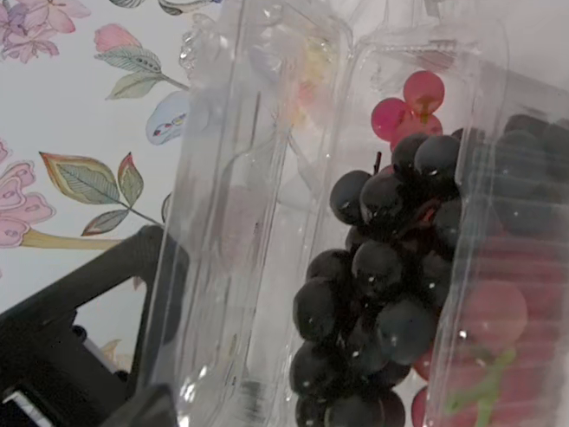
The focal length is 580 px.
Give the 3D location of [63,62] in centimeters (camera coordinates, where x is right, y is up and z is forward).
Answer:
(-21.8, 15.3, 68.5)

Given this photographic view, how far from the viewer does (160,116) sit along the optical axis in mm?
709

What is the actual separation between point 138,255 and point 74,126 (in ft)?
1.795

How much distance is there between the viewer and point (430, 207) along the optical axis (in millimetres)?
198

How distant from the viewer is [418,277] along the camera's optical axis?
0.192m

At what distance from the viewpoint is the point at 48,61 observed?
26.88 inches

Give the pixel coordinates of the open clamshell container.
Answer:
(482,67)

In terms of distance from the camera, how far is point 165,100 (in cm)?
70.7

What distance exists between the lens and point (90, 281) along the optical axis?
19.7 cm

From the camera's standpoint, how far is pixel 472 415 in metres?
0.184

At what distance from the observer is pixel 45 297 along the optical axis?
210 millimetres

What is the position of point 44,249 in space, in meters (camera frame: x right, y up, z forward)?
(-0.228, -0.024, 0.708)

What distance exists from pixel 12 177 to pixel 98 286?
542mm
